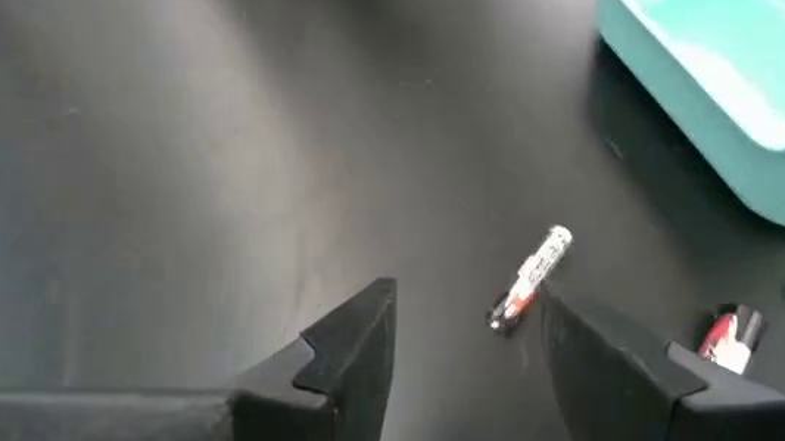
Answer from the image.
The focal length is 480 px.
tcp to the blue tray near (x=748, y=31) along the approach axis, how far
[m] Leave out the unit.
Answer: 0.144
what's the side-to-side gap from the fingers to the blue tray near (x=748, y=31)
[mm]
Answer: right: 141
